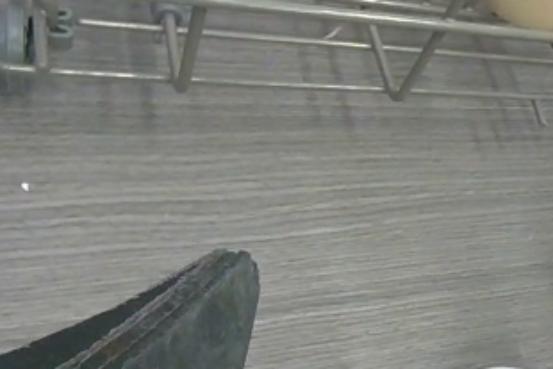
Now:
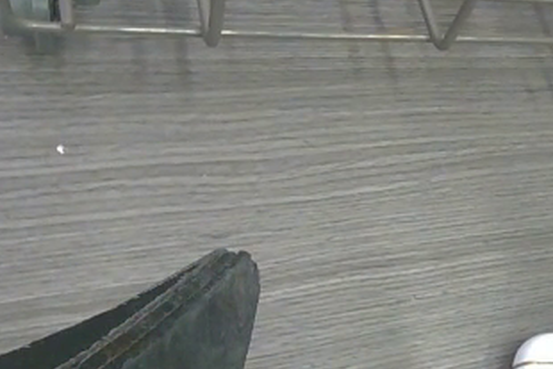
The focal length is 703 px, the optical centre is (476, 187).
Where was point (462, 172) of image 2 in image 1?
[413, 215]
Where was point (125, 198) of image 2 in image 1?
[88, 234]
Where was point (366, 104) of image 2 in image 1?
[323, 149]
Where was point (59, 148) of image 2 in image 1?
[24, 185]
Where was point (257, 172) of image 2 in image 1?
[218, 211]
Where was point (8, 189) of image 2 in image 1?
out of view
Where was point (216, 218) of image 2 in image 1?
[177, 255]
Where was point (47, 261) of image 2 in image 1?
[8, 294]
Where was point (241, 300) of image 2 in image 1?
on the gripper
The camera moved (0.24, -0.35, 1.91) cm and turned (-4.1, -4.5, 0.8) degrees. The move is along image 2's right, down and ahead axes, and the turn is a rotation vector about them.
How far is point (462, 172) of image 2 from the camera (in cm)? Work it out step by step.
Same point in image 1: (413, 215)
Lens distortion: small
Without the rotation = (413, 215) rotated by (4.1, 4.5, -0.8) degrees = (468, 165)
Parallax in y = 165 − 172 = -7 px, too small to triangulate
Depth by eye ≈ 30.6 cm
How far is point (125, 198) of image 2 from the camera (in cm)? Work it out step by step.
Same point in image 1: (88, 234)
Lens distortion: small
Without the rotation = (88, 234) rotated by (4.1, 4.5, -0.8) degrees = (158, 188)
Parallax in x = 158 − 125 = 33 px
Pixels from centre = 158 − 476 = -318 px
Depth = (focal length × move right − pixels from centre × move ahead) / parallax = (703 × 0.24 − (-318) × 1.91) / 33 = (168.72 − (-607.38)) / 33 = 776.1 / 33 = 23.5 cm
